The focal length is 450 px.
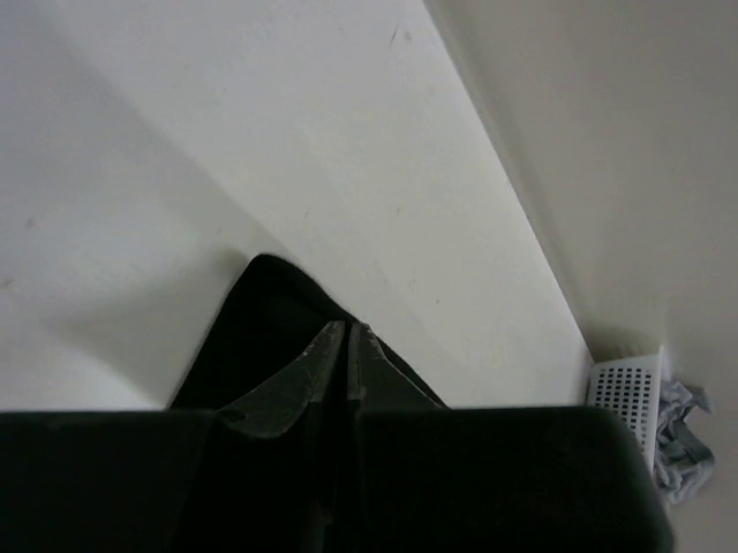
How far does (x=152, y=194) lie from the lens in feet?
0.683

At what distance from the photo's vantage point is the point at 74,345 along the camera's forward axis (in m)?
0.184

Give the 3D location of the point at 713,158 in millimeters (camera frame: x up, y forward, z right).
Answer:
(121, 433, 343)

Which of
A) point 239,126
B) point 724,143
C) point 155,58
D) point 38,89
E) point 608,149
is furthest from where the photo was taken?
point 608,149

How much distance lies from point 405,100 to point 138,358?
0.276m

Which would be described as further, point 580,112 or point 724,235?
point 724,235

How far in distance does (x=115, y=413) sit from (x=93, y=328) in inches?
7.14

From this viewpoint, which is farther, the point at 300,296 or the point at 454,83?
the point at 454,83

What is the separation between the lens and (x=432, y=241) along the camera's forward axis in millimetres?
388

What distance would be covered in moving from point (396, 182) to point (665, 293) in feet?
1.592

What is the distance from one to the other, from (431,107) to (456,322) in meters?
0.192

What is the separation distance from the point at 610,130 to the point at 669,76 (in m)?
0.070

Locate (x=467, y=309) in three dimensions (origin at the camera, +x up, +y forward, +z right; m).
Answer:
(-0.025, 0.433, 0.103)

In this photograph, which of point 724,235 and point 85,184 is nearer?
point 85,184

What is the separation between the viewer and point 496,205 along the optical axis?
1.592 ft

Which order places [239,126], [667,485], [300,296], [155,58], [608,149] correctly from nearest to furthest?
[155,58] → [239,126] → [300,296] → [608,149] → [667,485]

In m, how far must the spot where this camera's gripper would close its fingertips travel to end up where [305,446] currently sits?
0.095

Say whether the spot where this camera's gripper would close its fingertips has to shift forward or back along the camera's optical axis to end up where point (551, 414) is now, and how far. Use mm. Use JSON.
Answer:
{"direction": "back", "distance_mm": 116}

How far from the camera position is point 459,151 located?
423 millimetres

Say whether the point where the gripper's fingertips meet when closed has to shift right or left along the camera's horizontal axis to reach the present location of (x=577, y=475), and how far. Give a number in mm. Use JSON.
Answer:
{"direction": "right", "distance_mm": 20}

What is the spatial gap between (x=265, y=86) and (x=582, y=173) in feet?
1.306

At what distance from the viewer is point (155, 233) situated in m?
0.209

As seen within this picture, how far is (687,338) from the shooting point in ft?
2.216

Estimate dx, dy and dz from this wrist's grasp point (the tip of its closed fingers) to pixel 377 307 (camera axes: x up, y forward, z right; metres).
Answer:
(-0.001, 0.181, 0.017)

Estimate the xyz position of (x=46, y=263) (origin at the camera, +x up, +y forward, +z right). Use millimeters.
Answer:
(8, 177, -125)

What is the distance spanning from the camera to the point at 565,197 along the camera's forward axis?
549mm

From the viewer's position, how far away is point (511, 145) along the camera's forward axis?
1.681 ft
